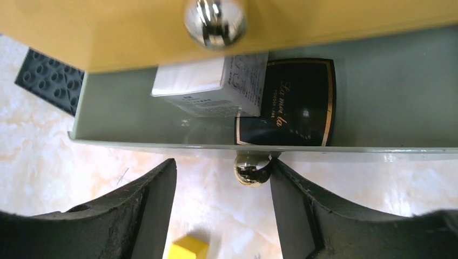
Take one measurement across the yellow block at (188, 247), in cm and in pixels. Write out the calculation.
True size ≈ 3.2 cm
Edge pixels: (170, 247), (208, 247)
Size in pixels = 208 - 170 = 38 px
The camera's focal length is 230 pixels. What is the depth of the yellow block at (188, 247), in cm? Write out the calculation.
Distance = focal length × true size / size in pixels = 230 × 3.2 / 38 = 19.4 cm
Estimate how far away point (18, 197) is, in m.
0.298
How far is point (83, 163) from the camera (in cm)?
27.0
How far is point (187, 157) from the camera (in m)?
0.227
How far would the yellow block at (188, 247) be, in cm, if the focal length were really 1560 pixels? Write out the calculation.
Distance = focal length × true size / size in pixels = 1560 × 3.2 / 38 = 131.4 cm
